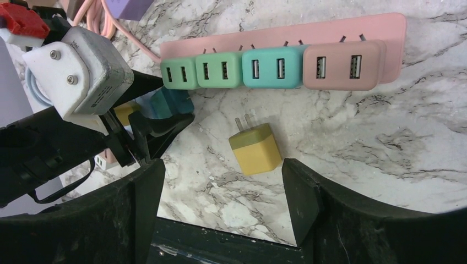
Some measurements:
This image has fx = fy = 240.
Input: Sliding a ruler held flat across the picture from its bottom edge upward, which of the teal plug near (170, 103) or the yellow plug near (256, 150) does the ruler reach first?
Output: the yellow plug
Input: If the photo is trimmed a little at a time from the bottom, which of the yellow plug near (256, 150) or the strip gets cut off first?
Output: the yellow plug
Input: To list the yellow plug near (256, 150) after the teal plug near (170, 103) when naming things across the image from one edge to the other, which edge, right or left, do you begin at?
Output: left
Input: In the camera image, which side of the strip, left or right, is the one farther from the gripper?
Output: right
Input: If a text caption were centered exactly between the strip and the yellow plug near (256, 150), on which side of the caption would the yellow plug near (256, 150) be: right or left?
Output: left
